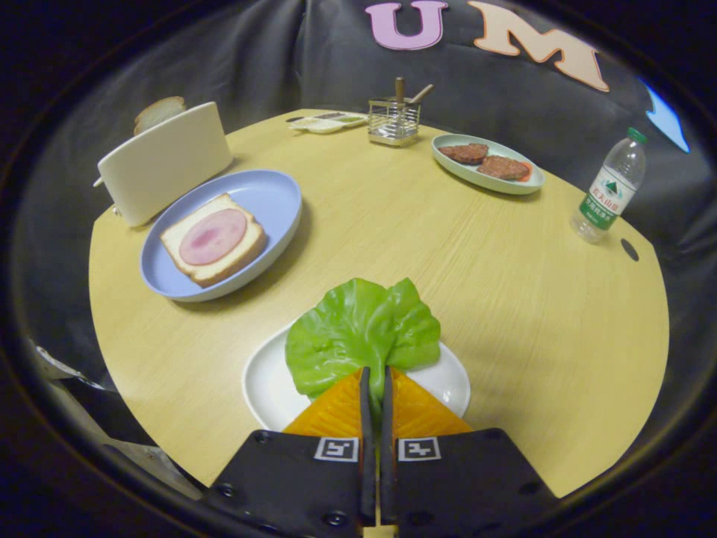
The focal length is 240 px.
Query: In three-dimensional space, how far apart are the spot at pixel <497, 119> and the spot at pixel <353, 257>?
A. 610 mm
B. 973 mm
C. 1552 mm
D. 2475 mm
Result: A
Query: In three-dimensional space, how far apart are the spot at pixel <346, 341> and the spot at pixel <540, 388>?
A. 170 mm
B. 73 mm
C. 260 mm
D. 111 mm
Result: A
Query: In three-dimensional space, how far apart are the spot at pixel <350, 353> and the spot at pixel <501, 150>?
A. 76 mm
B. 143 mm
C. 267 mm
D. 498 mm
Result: D
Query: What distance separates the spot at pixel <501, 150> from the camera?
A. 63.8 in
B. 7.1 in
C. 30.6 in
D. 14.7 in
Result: D
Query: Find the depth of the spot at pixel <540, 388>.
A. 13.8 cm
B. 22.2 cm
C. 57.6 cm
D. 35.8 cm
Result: A
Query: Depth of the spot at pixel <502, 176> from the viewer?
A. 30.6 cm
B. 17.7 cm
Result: A
